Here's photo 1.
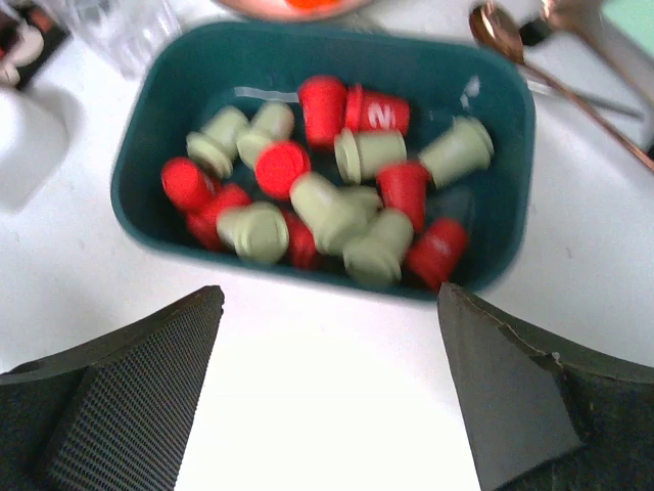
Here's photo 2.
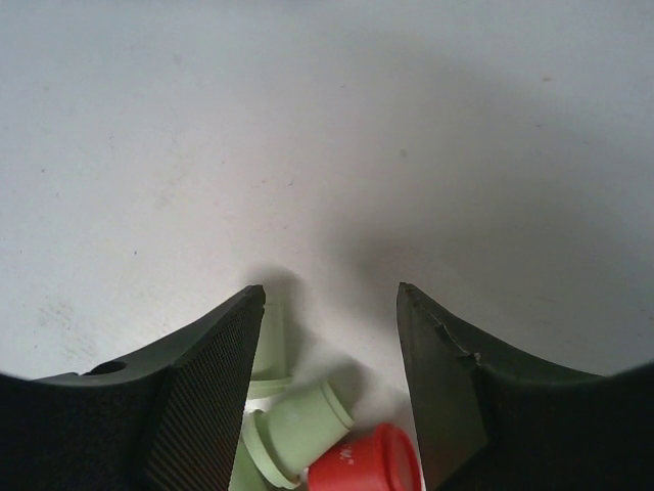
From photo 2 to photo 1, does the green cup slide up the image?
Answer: yes
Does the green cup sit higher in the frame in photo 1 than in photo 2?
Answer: yes
